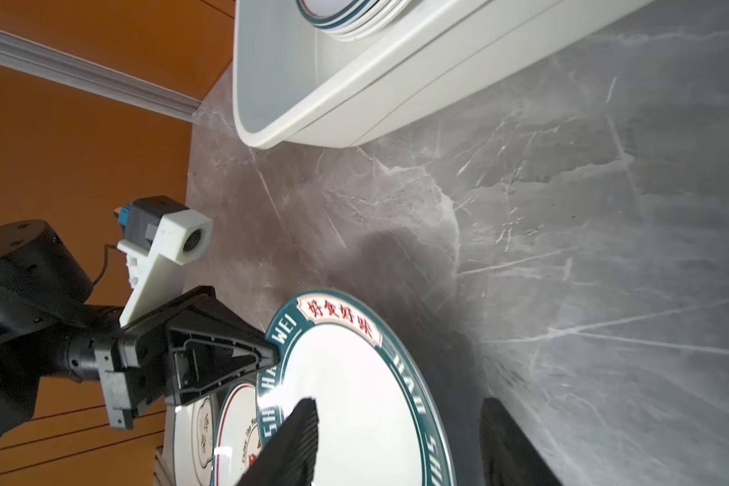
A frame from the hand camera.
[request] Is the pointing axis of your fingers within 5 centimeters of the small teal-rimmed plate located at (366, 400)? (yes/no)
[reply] no
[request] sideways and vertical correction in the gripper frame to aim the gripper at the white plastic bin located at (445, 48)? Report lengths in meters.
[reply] Move the gripper 0.023 meters right and 0.089 meters up.
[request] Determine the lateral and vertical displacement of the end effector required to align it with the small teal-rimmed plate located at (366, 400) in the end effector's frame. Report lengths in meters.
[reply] It's 0.019 meters left and 0.106 meters down.
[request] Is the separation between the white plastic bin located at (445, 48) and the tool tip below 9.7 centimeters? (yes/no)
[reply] no
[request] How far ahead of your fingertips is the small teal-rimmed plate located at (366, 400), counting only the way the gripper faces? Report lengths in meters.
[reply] Around 0.084 meters forward.
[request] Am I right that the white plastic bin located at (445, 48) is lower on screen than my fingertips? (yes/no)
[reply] No.
